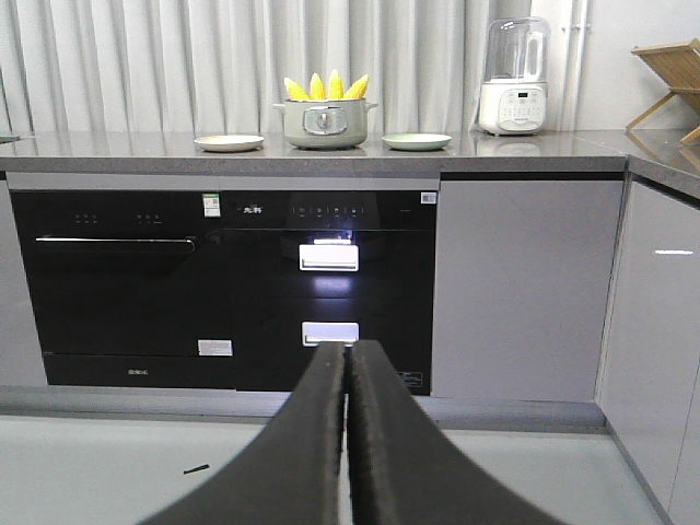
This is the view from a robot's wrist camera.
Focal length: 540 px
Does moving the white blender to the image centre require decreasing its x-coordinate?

yes

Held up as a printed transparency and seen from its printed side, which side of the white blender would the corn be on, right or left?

left

